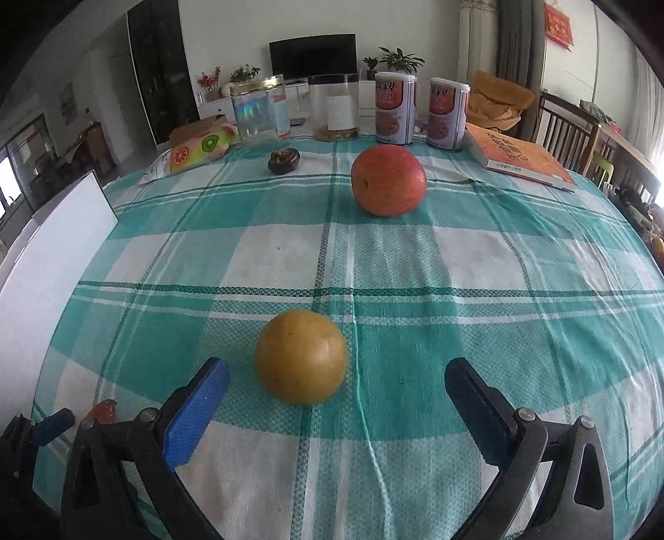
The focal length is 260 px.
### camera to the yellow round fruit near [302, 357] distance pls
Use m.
0.107

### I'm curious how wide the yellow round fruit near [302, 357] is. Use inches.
1.8

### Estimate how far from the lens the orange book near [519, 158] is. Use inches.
11.6

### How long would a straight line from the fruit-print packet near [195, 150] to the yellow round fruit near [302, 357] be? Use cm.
42.2

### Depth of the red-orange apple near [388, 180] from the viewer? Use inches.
7.5

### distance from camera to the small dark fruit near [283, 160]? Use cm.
28.9

